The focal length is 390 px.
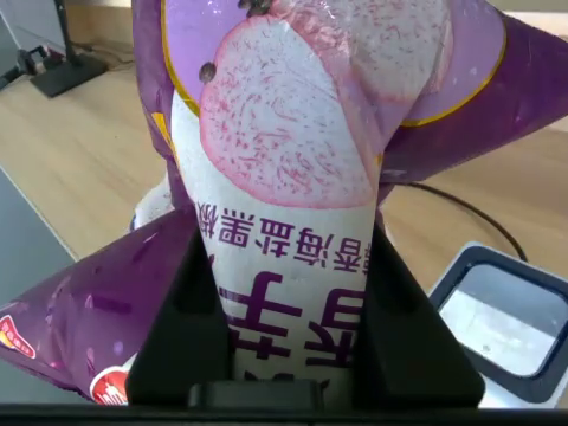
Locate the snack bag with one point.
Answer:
(290,154)

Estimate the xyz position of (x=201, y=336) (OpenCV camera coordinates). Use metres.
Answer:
(-0.016, 0.023, 0.072)

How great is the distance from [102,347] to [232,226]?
0.048 metres

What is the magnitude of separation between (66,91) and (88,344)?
974 millimetres

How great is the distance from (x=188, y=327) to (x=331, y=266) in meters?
0.030

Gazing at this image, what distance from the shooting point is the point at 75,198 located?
570mm

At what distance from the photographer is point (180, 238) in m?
0.108

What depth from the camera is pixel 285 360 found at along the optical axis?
79mm

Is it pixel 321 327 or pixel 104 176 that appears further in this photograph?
pixel 104 176

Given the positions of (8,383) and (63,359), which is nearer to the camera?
(63,359)

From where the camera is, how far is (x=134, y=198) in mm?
547

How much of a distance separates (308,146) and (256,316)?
0.115ft

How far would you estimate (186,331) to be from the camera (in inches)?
2.83

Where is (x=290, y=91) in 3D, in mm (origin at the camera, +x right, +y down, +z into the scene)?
(1, -23, 74)

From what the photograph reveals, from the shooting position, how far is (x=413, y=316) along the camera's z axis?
0.260 ft

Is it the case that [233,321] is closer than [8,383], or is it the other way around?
[233,321]

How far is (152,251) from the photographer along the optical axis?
4.07 inches

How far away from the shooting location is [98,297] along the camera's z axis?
9.5 cm
